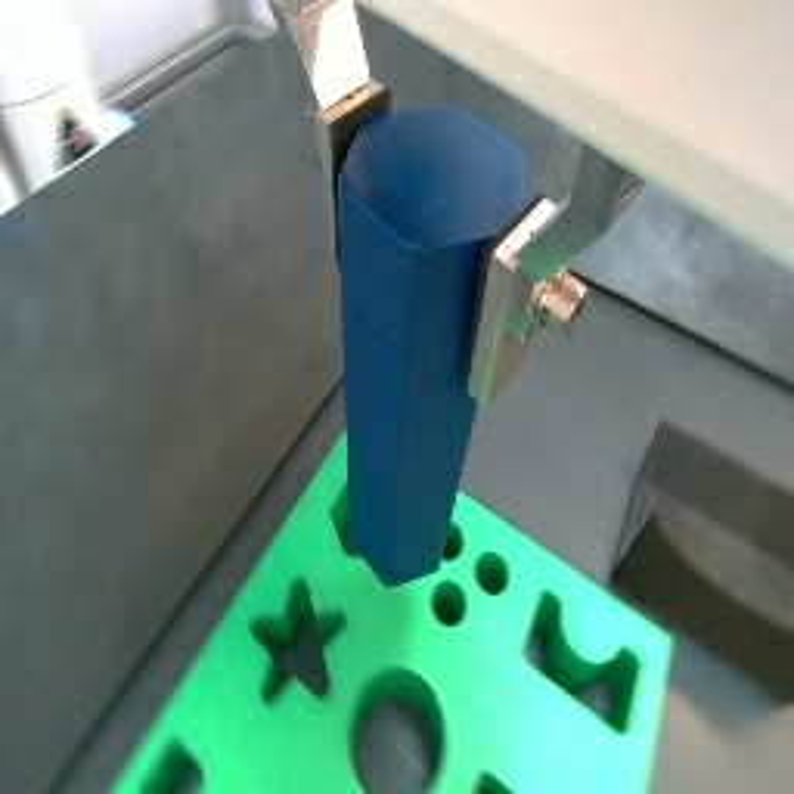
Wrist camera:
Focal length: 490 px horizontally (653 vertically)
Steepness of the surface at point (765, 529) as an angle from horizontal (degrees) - 48°
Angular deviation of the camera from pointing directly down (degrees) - 39°
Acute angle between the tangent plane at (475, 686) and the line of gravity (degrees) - 89°
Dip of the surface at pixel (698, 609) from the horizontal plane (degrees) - 90°
